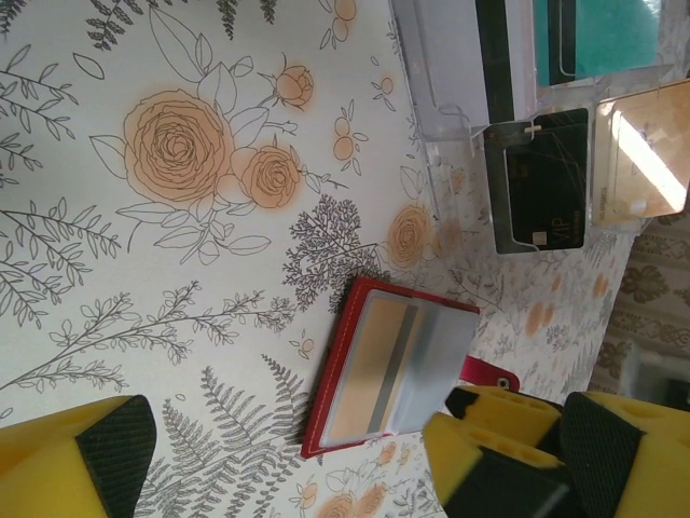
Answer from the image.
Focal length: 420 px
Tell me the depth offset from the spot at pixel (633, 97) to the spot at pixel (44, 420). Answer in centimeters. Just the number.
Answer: -15.1
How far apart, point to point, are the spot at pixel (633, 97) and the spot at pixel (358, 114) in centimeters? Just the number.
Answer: 15.4
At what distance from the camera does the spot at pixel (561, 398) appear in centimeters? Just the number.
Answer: 60.7
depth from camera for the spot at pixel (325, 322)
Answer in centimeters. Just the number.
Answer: 22.6
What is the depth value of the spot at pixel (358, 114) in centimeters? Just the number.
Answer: 20.6
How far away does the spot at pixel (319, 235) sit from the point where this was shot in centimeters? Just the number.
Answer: 20.8
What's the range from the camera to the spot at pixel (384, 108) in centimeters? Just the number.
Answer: 21.7
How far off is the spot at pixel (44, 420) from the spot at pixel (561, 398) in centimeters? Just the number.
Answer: 66.7
